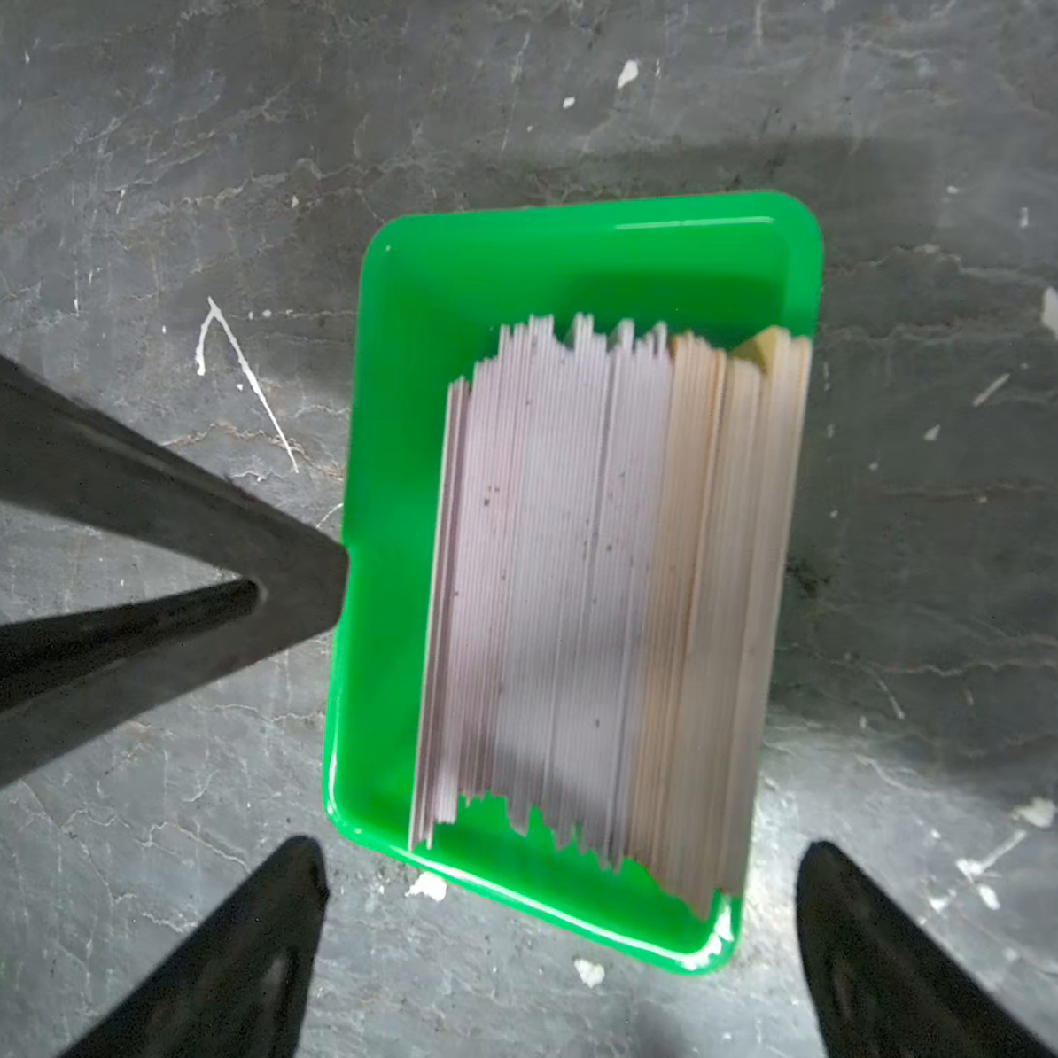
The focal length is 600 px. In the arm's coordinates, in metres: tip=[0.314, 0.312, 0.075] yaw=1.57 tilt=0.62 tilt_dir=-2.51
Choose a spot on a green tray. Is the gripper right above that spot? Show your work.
Green tray: at (714, 266)
Where the gripper would land: (582, 834)
Offset right in the image: about 0.021 m
Offset up in the image: about 0.097 m
Image right, in the arm's axes = (cos(yaw), sin(yaw)) = (cos(1.57), sin(1.57)) = (0.001, 1.000)
Image up, in the arm's axes = (-sin(yaw), cos(yaw)) = (-1.000, 0.001)
Move = offset right * image right + offset up * image up = 0.021 * (0.001, 1.000) + 0.097 * (-1.000, 0.001) = (-0.097, 0.021) m
New position = tip + move = (0.314, 0.312) + (-0.097, 0.021) = (0.217, 0.333) m
Length of the move = sqrt((-0.097)^2 + 0.021^2) = 0.099 m
Lined up (within 0.02 m)? 0.099 >= 0.02, so no
